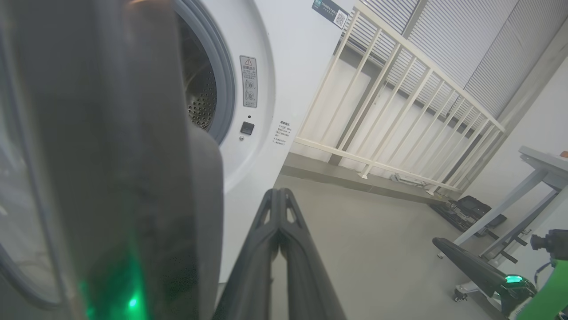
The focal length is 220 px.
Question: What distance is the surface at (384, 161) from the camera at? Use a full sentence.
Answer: The distance between the lens and the surface at (384, 161) is 1529 millimetres.

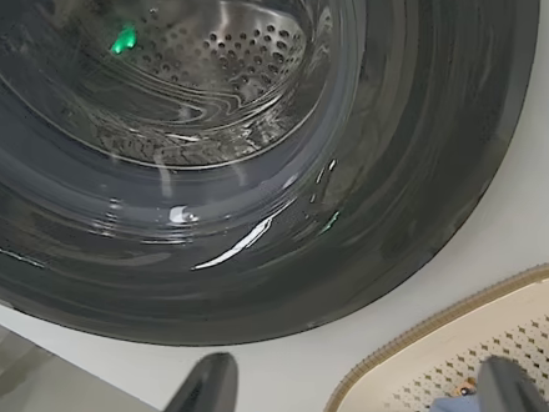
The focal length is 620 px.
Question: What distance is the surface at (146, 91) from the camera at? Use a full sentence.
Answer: The distance between the lens and the surface at (146, 91) is 445 millimetres.

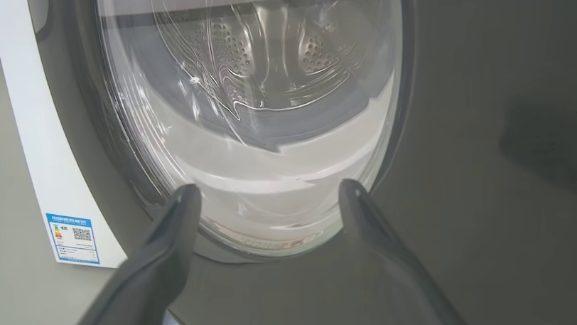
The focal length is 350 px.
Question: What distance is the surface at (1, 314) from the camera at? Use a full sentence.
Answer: The distance between the lens and the surface at (1, 314) is 505 millimetres.

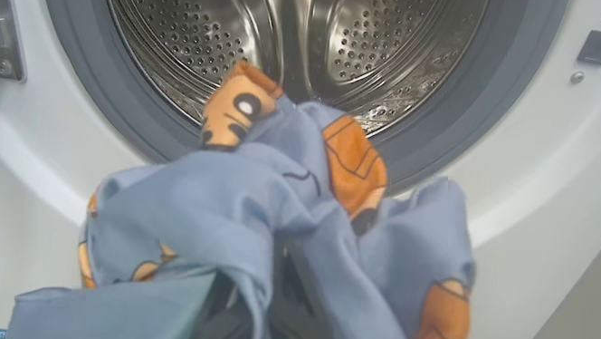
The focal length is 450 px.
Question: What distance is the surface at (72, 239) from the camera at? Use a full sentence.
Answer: The distance between the lens and the surface at (72, 239) is 335 millimetres.

